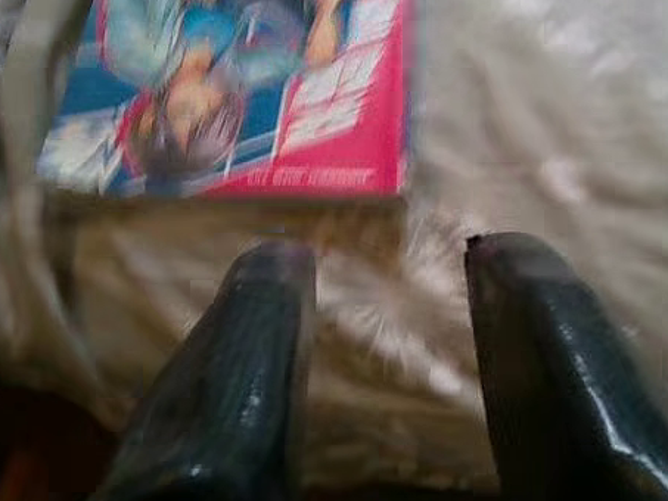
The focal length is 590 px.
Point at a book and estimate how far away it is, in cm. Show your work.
Position in the image: (242, 59)
Endpoints: (81, 36), (410, 38)
Size in pixels = sqrt((410 - 81)^2 + (38 - 36)^2) = 329 px
Actual size: about 14.8 cm
Distance = focal length * actual size / size in pixels = 590 * 14.8 / 329 = 26.5 cm
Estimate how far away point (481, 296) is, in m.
0.094
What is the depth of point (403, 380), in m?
0.233
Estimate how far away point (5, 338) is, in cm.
26.4
